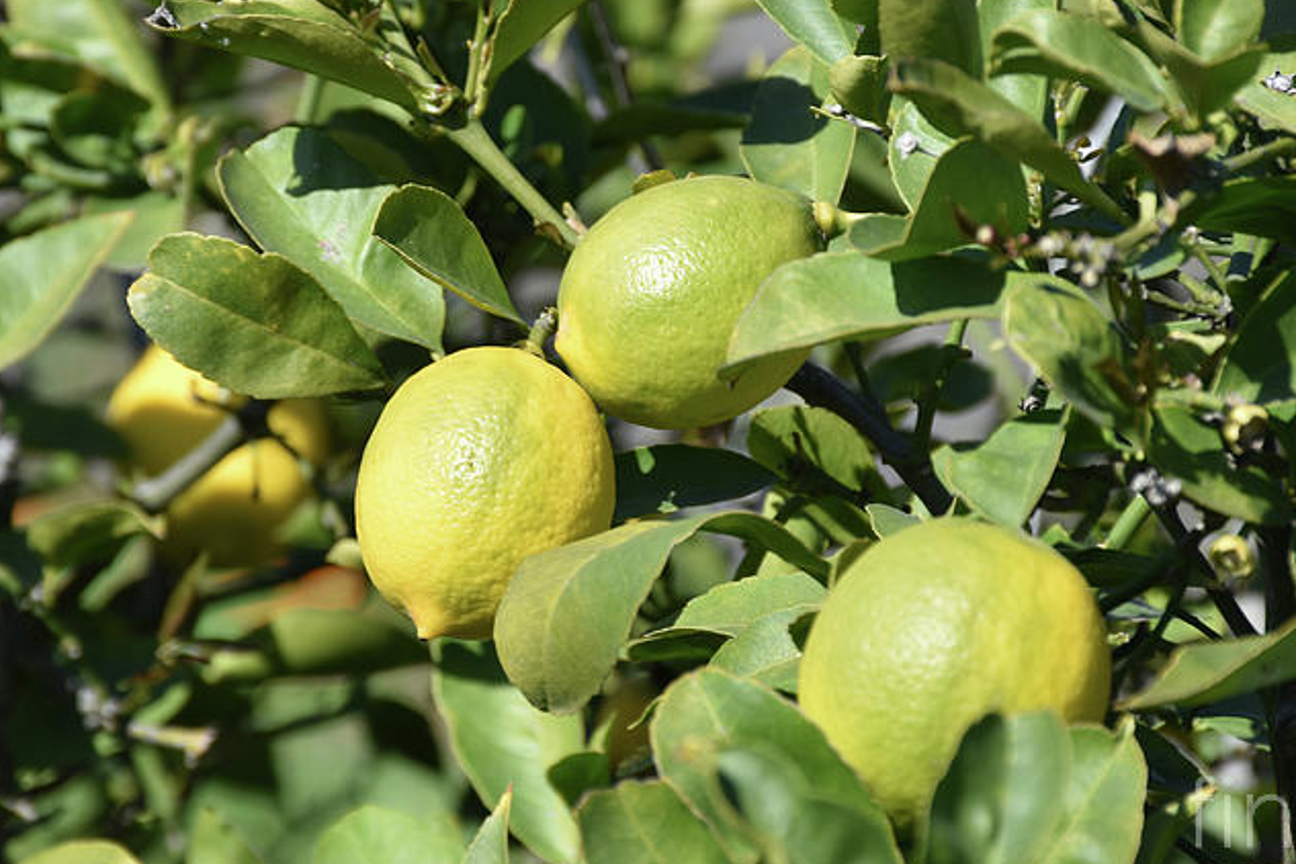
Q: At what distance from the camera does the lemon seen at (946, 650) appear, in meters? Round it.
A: 0.51
